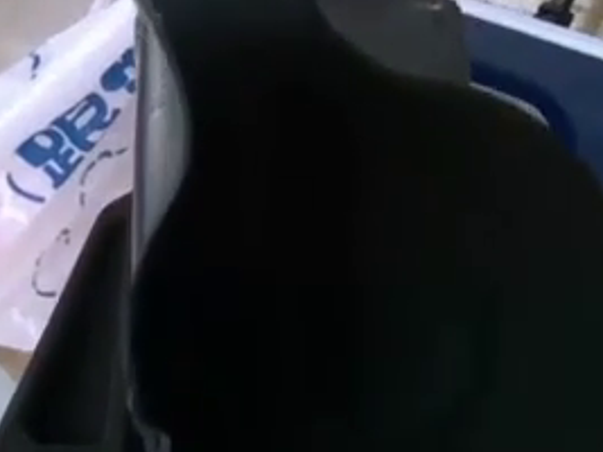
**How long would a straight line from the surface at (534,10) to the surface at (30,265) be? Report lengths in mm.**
168 mm

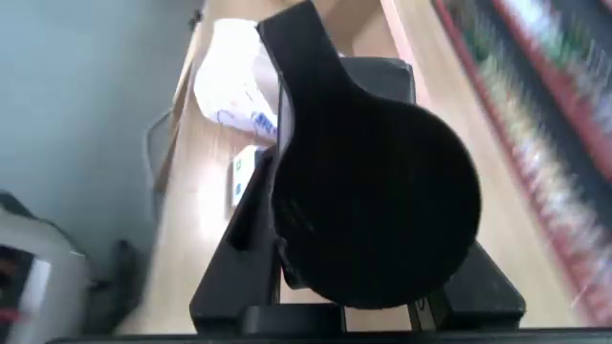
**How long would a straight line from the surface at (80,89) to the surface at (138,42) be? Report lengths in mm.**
431 mm

